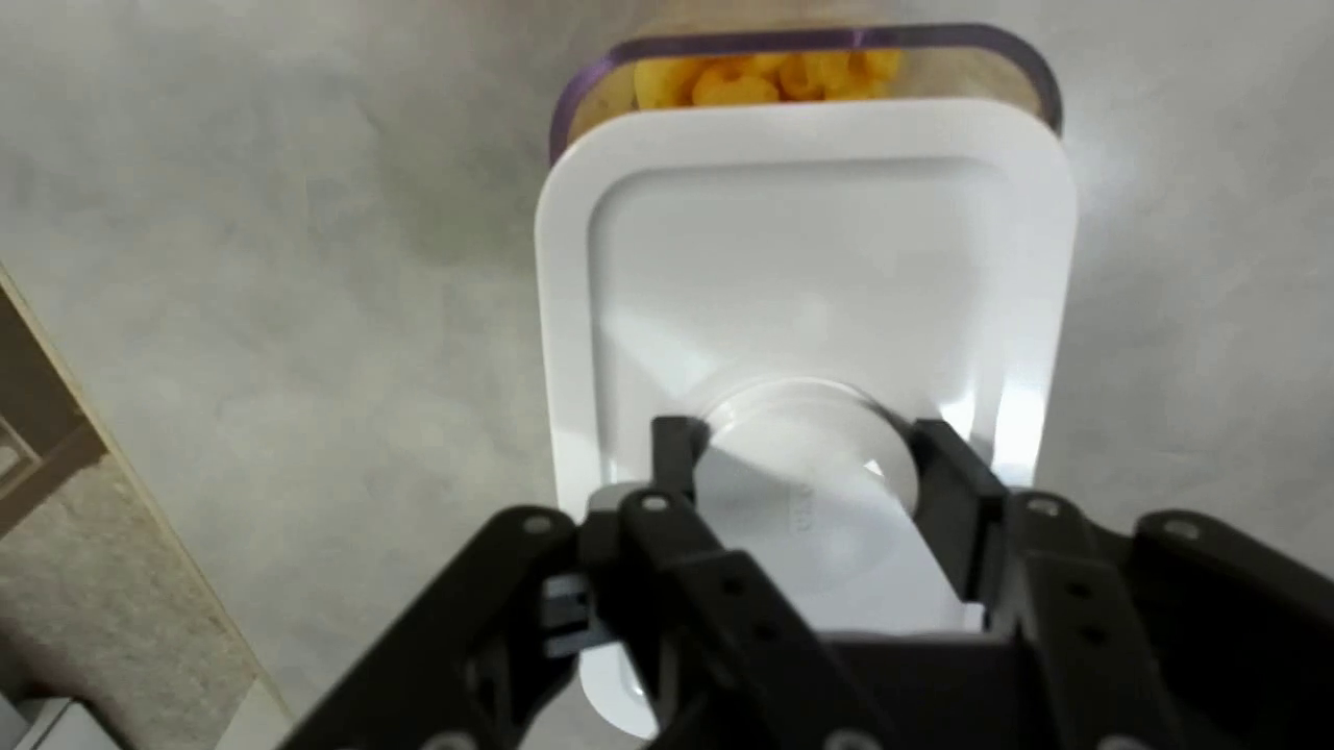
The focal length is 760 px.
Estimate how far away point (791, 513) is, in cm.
16.8
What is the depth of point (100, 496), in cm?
156.3
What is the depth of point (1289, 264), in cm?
31.3
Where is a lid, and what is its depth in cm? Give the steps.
Position in the image: (792, 259)
Edges: (544, 366), (1054, 366)
Apparent size = 1054 - 544 = 510 px
Physical size ≈ 11.2 cm
Distance = focal length * physical size / apparent size = 760 * 11.2 / 510 = 16.7 cm
